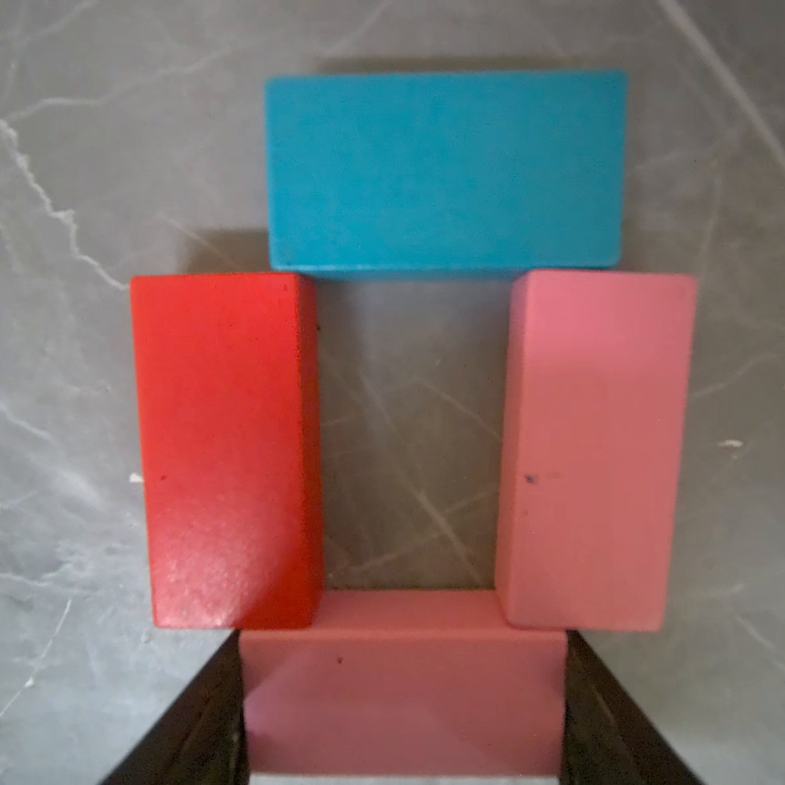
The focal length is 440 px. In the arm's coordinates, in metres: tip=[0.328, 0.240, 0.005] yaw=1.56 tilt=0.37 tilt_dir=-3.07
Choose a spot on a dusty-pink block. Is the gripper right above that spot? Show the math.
Dusty-pink block: at (400, 686)
Spot straight below the gripper: (399, 647)
Gap right in the picture ≈ 0.001 m
Gap up in the picture ≈ 0.002 m
Picture right, in the arm's axes = (cos(yaw), sin(yaw)) = (cos(1.56), sin(1.56)) = (0.011, 1.000)
Picture up, in the arm's axes = (-sin(yaw), cos(yaw)) = (-1.000, 0.011)
Move = gap right * picture right + gap up * picture up = 0.001 * (0.011, 1.000) + 0.002 * (-1.000, 0.011) = (-0.002, 0.001) m
New position = tip + move = (0.328, 0.240) + (-0.002, 0.001) = (0.326, 0.241) m
Length of the move = sqrt((-0.002)^2 + 0.001^2) = 0.002 m
Lined up (within 0.02 m)? 0.002 < 0.02, so yes
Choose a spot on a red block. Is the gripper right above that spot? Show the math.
Red block: at (227, 449)
Spot straight below the gripper: (399, 647)
Gap right in the picture ≈ -0.029 m
Gap up in the picture ≈ 0.043 m
Picture right, in the arm's axes = (cos(yaw), sin(yaw)) = (cos(1.56), sin(1.56)) = (0.011, 1.000)
Picture up, in the arm's axes = (-sin(yaw), cos(yaw)) = (-1.000, 0.011)
Move = gap right * picture right + gap up * picture up = -0.029 * (0.011, 1.000) + 0.043 * (-1.000, 0.011) = (-0.043, -0.029) m
New position = tip + move = (0.328, 0.240) + (-0.043, -0.029) = (0.285, 0.211) m
Length of the move = sqrt((-0.043)^2 + (-0.029)^2) = 0.052 m
Lined up (within 0.02 m)? 0.052 >= 0.02, so no
